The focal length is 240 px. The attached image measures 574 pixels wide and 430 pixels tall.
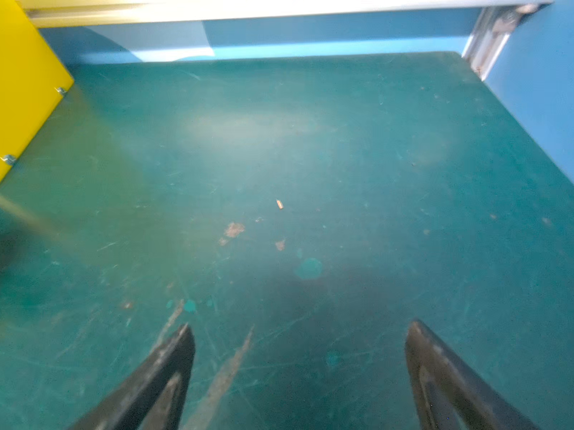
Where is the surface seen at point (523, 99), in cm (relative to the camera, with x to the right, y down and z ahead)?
(30.6, -14.0, 29.8)

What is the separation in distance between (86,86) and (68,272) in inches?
10.71

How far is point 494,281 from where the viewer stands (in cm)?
17.0

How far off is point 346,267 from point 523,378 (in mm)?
113

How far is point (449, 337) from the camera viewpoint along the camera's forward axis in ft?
0.503

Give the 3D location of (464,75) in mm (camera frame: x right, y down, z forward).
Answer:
(239, -176, 312)

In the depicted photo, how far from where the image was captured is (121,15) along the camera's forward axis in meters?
0.305

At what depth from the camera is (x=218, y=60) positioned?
0.359 metres

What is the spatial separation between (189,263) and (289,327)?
0.087 meters

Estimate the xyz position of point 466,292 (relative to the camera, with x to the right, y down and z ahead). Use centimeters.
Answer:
(12.5, 5.0, 16.7)

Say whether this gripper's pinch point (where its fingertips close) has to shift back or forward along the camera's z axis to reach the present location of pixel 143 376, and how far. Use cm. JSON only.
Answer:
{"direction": "back", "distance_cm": 2.7}

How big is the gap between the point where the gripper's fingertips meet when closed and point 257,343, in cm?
6.9

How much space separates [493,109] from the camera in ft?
0.894

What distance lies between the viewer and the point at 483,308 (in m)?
0.161

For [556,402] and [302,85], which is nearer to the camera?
[556,402]

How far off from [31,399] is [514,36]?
572 mm

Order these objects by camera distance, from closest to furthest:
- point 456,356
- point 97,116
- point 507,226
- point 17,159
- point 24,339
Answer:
point 456,356, point 24,339, point 507,226, point 17,159, point 97,116

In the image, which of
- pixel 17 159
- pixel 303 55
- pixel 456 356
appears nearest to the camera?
pixel 456 356

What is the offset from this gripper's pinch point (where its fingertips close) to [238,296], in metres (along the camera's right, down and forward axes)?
(-0.037, 0.007, 0.075)

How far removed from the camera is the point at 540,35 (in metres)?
0.275

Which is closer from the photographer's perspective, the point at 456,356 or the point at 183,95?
the point at 456,356

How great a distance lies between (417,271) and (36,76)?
1.433 feet

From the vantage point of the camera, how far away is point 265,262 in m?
0.185

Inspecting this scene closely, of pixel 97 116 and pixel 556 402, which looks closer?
pixel 556 402

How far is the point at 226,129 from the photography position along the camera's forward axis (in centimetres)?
27.1

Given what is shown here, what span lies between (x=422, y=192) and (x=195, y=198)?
0.205m

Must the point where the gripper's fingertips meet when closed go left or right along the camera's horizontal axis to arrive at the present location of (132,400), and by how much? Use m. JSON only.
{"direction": "left", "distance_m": 0.042}
